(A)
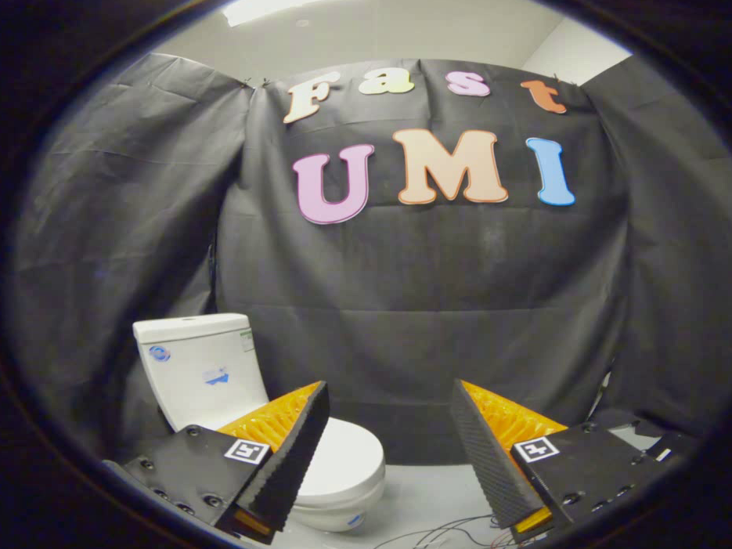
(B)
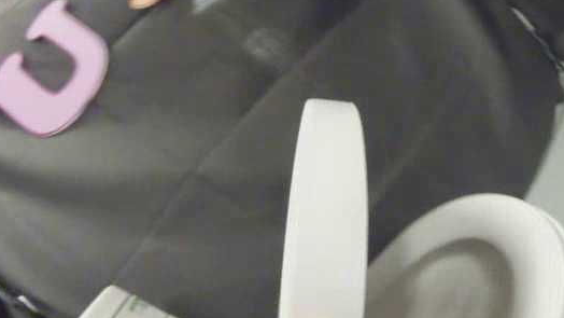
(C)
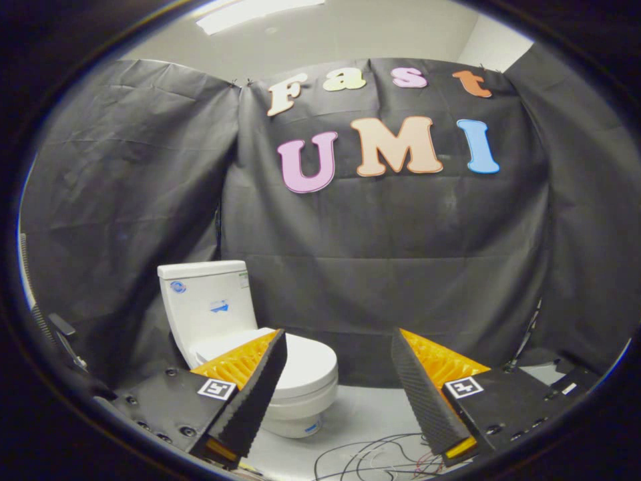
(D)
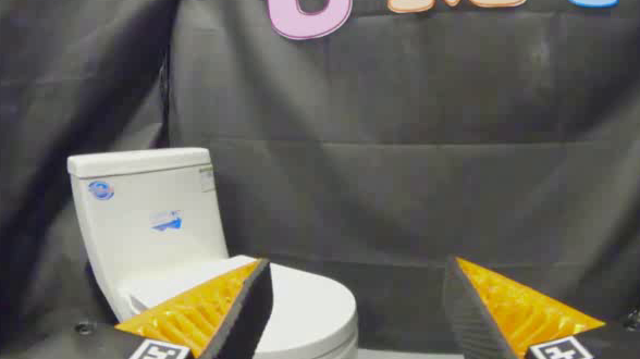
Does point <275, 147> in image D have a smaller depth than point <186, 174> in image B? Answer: no
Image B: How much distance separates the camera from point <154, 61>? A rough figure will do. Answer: ~70 centimetres
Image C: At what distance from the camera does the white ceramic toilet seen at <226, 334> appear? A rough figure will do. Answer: ~75 centimetres
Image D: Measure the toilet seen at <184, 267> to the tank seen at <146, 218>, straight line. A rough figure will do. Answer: ~19 centimetres
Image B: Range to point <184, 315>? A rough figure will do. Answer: ~67 centimetres
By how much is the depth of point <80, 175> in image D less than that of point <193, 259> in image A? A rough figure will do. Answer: 18 centimetres
